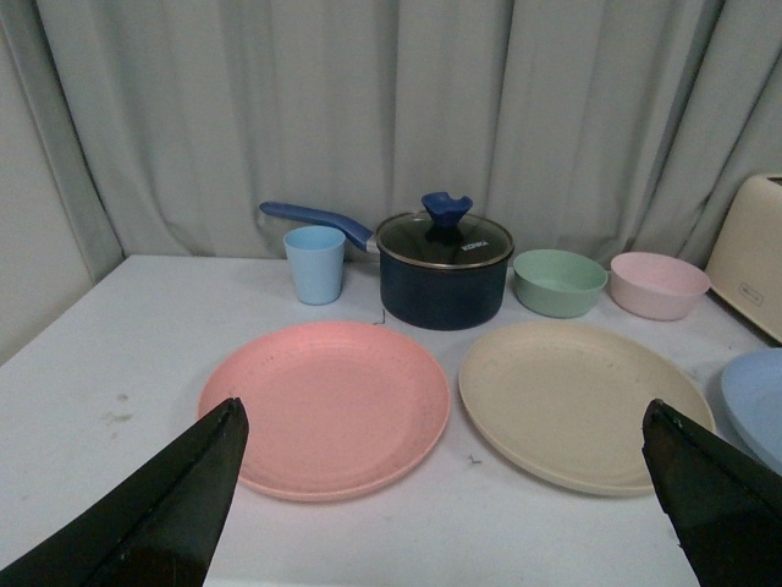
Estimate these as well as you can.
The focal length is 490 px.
**After rotating this photo by 180 degrees, is the pale blue cup to the left or right of the toaster?
A: right
B: left**
A

**Suppose you stand behind the camera facing the same way. Which shoulder, left or right, is the toaster farther from?
A: left
B: right**
A

**Which side, left or right, should the arm veer to avoid clipping the beige plate near [557, 394]?
A: left
B: right**
A

**Would the blue plate near [753, 373] have to move leftward in the picture to reach its centre?
A: no
B: yes**
B

**Would shoving the blue plate near [753, 373] leftward bring it closer to the middle of the picture?
A: yes
B: no**
A

